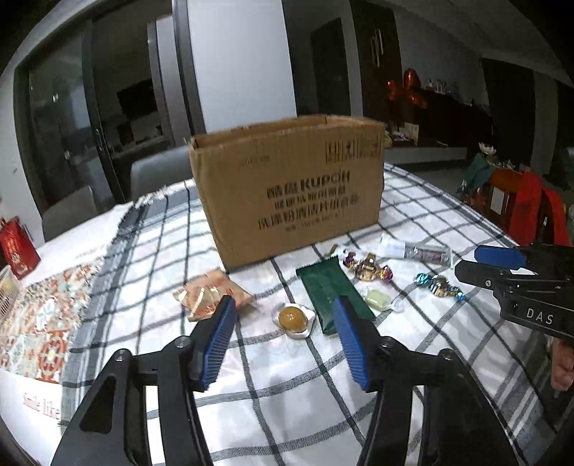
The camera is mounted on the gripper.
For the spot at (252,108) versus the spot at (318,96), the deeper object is the spot at (318,96).
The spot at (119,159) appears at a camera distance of 2471 mm.
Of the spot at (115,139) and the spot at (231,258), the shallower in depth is the spot at (231,258).
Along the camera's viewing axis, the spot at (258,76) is 1067 mm out.
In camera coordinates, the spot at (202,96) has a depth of 1039 mm.
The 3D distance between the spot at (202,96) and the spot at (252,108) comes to 329 mm.
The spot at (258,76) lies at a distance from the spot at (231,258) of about 1324 mm.
